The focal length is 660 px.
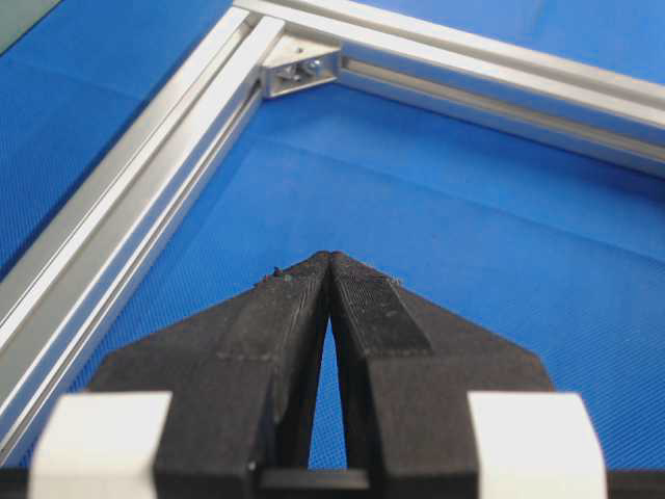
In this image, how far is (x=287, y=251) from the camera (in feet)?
0.878

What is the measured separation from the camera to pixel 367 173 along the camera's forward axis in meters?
0.296

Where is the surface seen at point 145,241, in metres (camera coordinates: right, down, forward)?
(-0.067, -0.001, 0.252)

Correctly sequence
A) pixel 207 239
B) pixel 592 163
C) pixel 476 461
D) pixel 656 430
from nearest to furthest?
1. pixel 476 461
2. pixel 656 430
3. pixel 207 239
4. pixel 592 163

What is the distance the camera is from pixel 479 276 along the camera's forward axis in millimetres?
264

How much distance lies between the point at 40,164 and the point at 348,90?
14.9 centimetres

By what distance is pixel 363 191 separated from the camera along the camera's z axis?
289 mm

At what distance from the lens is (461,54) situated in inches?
12.10

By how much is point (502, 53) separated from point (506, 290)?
4.42 inches

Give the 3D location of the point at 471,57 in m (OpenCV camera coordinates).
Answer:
(0.068, -0.085, 0.301)

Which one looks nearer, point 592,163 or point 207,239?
point 207,239

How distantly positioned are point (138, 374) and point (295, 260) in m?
0.194

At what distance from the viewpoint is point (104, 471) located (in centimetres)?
6.1

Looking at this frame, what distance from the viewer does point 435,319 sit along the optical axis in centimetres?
9.0

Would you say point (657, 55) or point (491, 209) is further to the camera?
point (657, 55)

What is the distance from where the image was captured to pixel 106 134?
30.4cm

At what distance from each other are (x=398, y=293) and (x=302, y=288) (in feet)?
0.055

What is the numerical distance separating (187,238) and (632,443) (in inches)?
7.12

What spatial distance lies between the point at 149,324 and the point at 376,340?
178 mm

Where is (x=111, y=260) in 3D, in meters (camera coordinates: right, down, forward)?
(-0.073, 0.005, 0.229)

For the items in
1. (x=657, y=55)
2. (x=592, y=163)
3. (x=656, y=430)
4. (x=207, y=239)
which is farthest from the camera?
(x=657, y=55)

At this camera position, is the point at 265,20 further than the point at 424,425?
Yes

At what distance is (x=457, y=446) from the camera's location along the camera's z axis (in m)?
0.062
